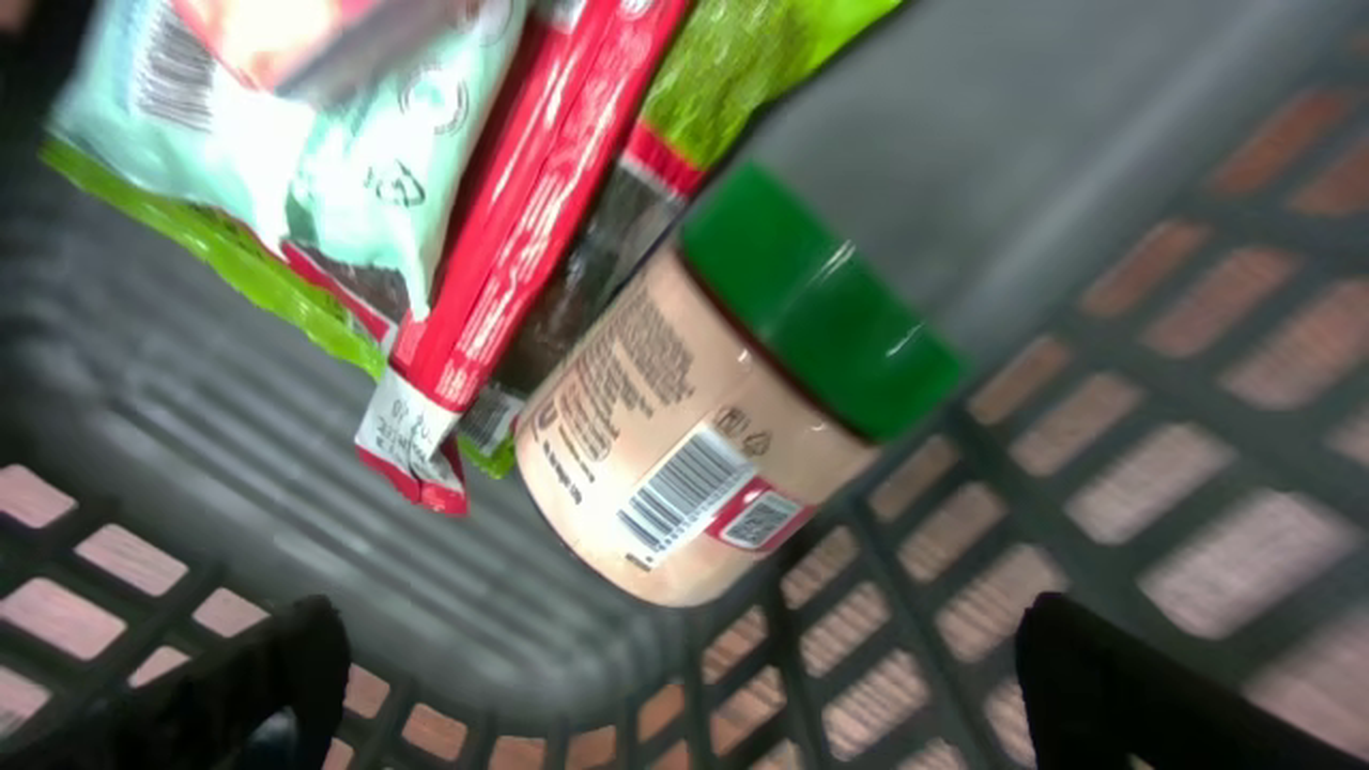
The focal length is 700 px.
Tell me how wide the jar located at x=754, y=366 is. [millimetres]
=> The span of the jar located at x=754, y=366 from edge to edge is 83 millimetres.
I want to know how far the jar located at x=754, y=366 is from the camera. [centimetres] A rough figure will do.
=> Seen from the camera, the jar located at x=754, y=366 lies at a depth of 13 centimetres.
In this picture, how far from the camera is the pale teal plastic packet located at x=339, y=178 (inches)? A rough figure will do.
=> From where the picture was taken, the pale teal plastic packet located at x=339, y=178 is about 5 inches away.
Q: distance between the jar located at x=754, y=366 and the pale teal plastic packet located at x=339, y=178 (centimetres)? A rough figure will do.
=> The pale teal plastic packet located at x=339, y=178 lies at a distance from the jar located at x=754, y=366 of about 9 centimetres.
